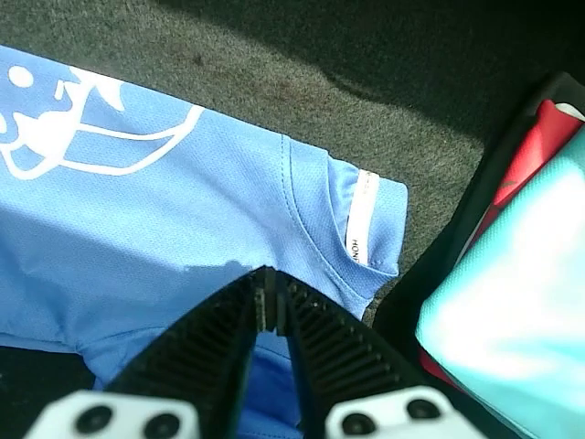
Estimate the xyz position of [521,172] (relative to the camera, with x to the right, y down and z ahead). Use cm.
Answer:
(10.4, -2.2, 19.6)

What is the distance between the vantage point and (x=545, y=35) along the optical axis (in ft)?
0.727

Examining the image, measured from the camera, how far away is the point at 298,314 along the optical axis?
111 millimetres

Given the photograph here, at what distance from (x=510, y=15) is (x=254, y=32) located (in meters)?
0.135

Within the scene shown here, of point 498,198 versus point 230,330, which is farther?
point 498,198

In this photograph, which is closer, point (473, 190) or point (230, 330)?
point (230, 330)

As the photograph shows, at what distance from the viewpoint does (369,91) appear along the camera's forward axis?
0.222m

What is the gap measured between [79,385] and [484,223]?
0.246m

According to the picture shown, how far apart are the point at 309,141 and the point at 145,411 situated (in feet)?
0.569

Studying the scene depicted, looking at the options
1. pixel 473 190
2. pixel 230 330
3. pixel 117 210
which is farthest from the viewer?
pixel 473 190

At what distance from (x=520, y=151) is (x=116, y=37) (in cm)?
20.7

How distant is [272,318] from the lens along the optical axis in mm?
126

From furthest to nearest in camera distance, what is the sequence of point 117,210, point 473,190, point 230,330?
point 473,190 > point 117,210 > point 230,330

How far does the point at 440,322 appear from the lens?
18.7 cm

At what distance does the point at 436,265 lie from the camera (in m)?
0.246

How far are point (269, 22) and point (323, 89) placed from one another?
0.043 metres

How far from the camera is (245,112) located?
22.0 centimetres

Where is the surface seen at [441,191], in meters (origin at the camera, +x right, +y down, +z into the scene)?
(0.080, -0.016, 0.236)

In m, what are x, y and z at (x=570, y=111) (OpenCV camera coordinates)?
(0.128, -0.052, 0.197)

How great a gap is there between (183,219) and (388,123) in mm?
121

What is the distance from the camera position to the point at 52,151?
17.5cm

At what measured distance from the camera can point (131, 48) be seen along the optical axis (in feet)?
0.687

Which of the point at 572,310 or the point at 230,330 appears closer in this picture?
the point at 230,330
